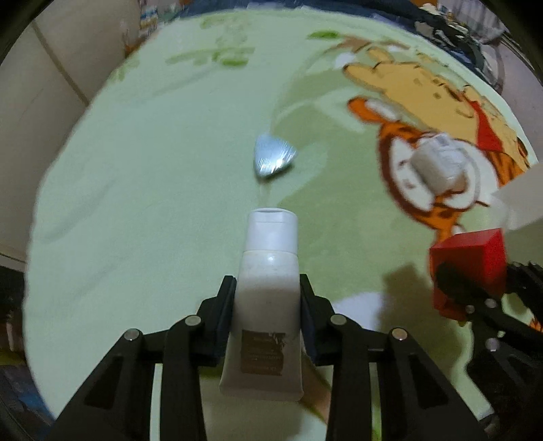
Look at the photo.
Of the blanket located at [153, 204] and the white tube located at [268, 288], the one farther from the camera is the blanket.
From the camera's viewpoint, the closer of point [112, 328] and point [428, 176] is point [112, 328].
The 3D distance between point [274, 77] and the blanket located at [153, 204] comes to 256 millimeters.
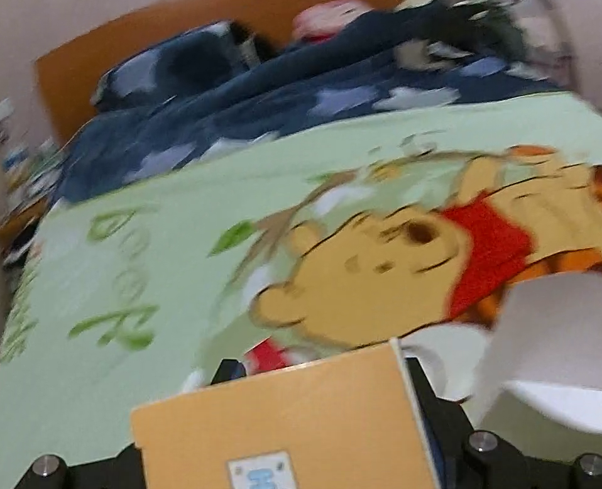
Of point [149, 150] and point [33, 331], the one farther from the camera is point [149, 150].
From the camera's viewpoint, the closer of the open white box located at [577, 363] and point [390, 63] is the open white box located at [577, 363].
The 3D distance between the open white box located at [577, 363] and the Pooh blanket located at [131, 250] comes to 803 millimeters.
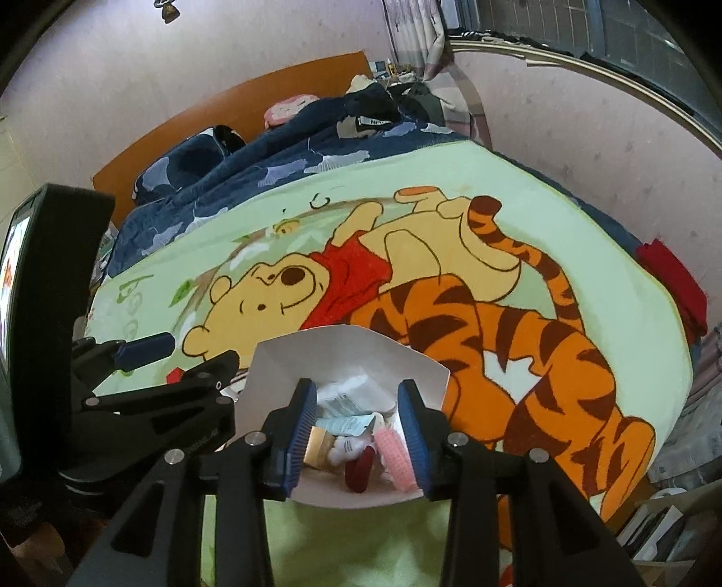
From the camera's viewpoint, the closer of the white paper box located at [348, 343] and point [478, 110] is the white paper box located at [348, 343].
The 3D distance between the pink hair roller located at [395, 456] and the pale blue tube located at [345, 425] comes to 73 millimeters.
